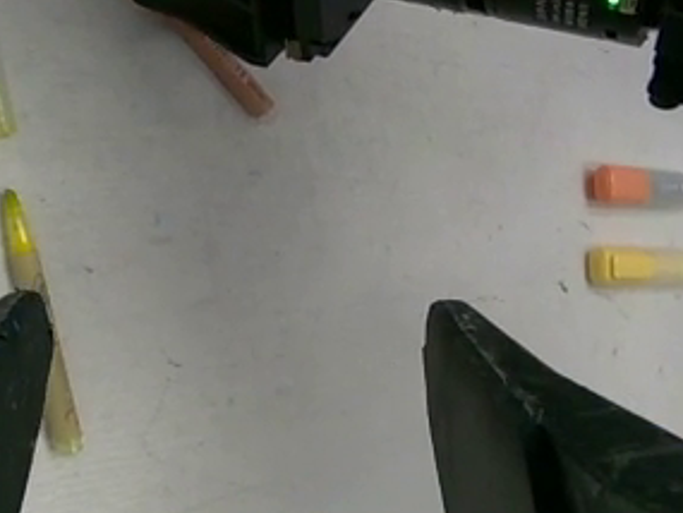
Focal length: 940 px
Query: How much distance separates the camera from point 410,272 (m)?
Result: 0.501 meters.
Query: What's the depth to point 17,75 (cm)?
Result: 36.6 centimeters.
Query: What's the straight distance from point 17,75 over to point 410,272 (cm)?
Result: 22.8 centimeters.
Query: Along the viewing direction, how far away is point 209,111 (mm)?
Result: 424 millimeters.
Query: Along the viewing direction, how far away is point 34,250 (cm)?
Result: 36.2 centimeters.
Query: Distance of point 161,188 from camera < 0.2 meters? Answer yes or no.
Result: No.
